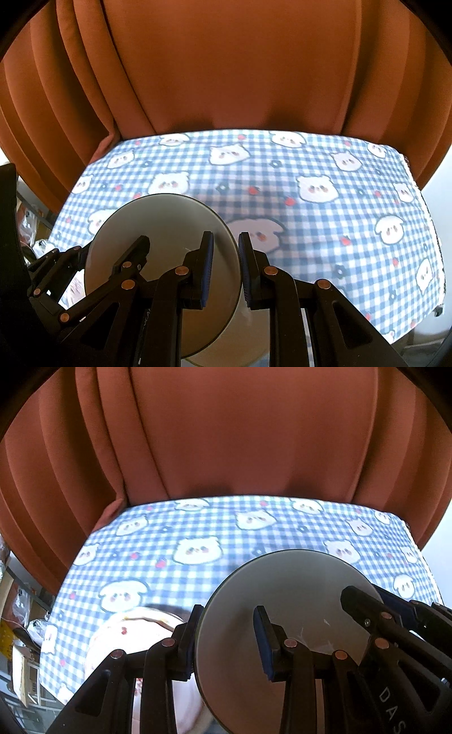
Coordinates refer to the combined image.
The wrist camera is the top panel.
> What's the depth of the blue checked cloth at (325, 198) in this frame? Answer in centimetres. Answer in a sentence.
It's 33.3 cm away.
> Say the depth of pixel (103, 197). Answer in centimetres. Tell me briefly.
Depth: 38.1 cm.
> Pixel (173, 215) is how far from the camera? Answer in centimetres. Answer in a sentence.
Pixel (173, 215) sits about 12.5 cm away.
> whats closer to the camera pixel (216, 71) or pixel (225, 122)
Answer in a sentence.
Pixel (216, 71) is closer to the camera.
